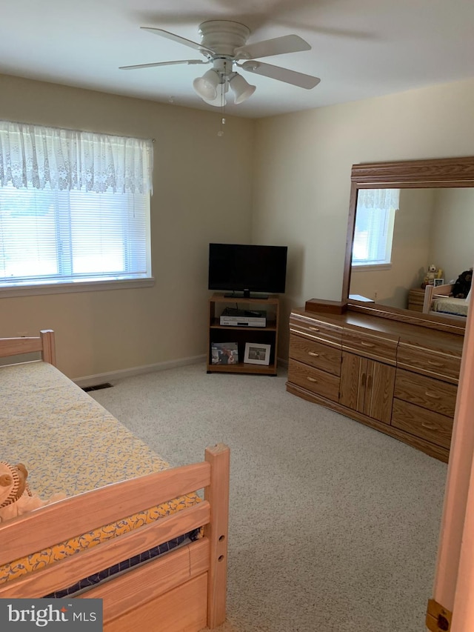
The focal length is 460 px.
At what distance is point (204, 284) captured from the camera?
4754mm

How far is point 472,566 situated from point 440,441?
268 centimetres

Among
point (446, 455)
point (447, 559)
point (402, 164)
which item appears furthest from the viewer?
point (402, 164)

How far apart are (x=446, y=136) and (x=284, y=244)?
1.81 meters

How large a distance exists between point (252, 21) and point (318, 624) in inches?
106

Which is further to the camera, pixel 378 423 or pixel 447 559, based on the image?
pixel 378 423

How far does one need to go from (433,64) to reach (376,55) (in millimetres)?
400

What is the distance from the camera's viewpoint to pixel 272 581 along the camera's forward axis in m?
2.00

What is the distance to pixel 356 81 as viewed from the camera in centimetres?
319

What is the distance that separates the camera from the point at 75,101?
3.68 m

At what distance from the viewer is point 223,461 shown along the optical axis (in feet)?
5.16

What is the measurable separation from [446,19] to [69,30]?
1.87 m

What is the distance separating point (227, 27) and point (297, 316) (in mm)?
2276

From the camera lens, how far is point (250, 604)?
188 centimetres

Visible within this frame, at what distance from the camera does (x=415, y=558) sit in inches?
84.7

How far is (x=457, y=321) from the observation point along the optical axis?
3.28m

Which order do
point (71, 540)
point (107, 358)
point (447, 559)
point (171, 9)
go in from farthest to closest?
point (107, 358), point (171, 9), point (71, 540), point (447, 559)

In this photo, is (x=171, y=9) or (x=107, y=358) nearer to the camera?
(x=171, y=9)

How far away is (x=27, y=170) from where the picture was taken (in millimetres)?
3525

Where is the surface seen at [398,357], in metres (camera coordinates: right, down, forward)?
(1.12, 0.29, 3.20)

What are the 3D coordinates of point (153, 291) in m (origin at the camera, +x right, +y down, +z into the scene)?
(-0.79, -0.23, 4.41)

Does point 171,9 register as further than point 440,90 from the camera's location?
No

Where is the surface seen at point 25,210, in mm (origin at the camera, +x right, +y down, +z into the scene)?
(-1668, -830, 3650)
